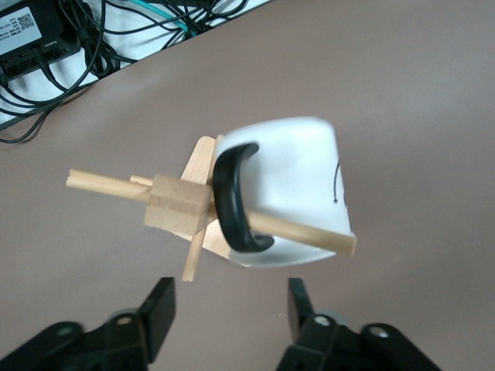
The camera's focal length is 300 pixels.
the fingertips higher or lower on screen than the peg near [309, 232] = Lower.
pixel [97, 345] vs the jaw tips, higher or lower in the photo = Lower.
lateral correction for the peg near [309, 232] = Right.
